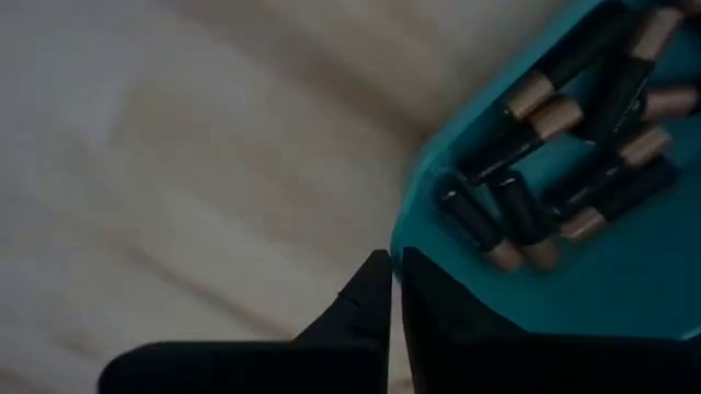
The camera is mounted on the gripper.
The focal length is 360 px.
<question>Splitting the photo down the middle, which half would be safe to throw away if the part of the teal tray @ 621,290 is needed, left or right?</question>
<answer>Left.</answer>
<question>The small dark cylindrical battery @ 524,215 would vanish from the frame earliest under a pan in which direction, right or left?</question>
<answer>Left.</answer>
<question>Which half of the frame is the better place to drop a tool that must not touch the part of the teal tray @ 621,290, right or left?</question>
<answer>Left.</answer>
